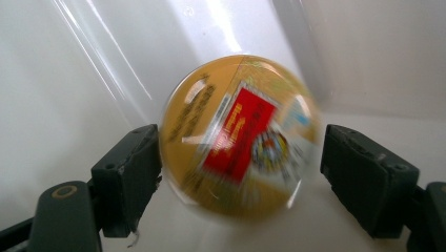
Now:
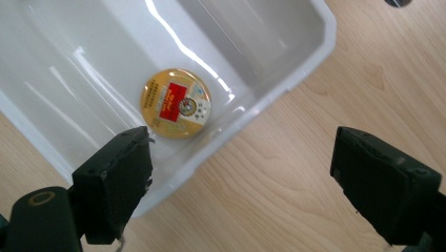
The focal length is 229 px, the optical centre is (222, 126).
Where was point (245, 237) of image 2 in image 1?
out of view
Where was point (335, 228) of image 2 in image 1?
out of view
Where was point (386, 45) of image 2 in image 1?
out of view
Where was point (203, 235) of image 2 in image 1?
out of view
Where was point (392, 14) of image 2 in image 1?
out of view
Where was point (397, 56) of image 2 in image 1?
out of view
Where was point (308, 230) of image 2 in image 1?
out of view
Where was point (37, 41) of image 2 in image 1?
out of view
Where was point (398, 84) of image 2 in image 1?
out of view
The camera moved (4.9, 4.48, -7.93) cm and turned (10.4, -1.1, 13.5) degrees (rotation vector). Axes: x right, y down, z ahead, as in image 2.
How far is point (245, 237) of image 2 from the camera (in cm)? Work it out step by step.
In image 1: out of view, so can't triangulate
Depth ≈ 26.0 cm
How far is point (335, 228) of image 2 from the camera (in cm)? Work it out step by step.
In image 1: out of view, so can't triangulate
Depth ≈ 27.2 cm
